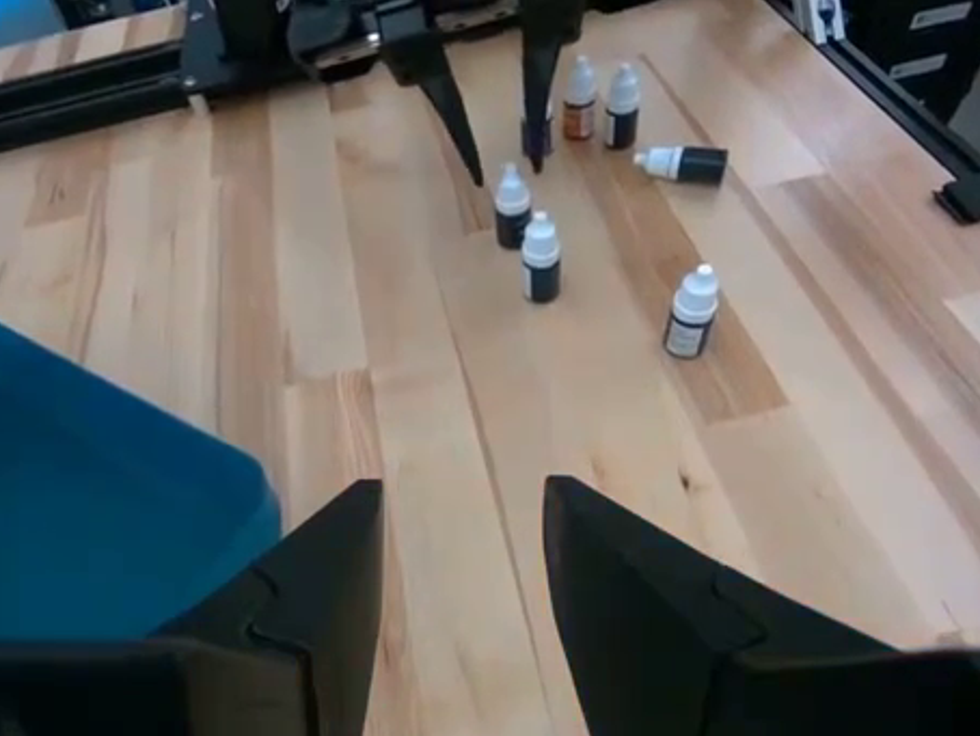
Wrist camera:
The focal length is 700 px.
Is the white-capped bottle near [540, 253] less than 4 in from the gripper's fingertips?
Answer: no
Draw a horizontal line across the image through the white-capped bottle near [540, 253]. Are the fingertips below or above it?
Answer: below
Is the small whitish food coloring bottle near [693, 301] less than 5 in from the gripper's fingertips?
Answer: no
